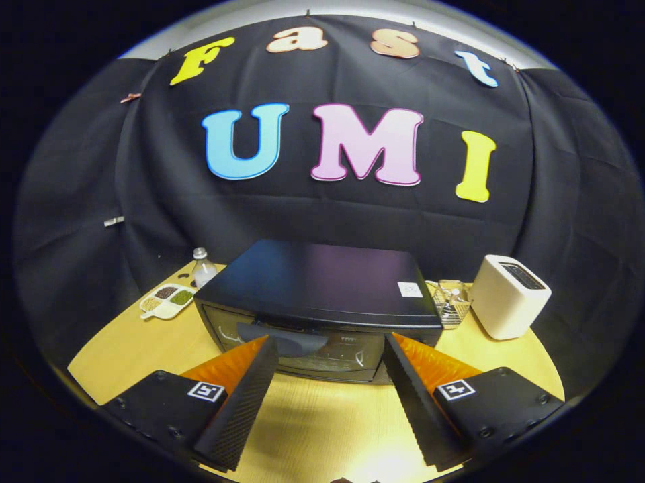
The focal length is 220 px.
I want to know how far the white toaster at (508, 295) is from the black toaster oven at (319, 301).
1. 404 mm
2. 805 mm
Answer: 1. 404 mm
Compare the depth of the pale divided tray at (165, 301) and the black toaster oven at (319, 301); which is closer to the camera?
1. the pale divided tray
2. the black toaster oven
Answer: 2. the black toaster oven
Camera-to-white toaster at (508, 295) range?
1. 631 mm
2. 325 mm
Answer: 2. 325 mm
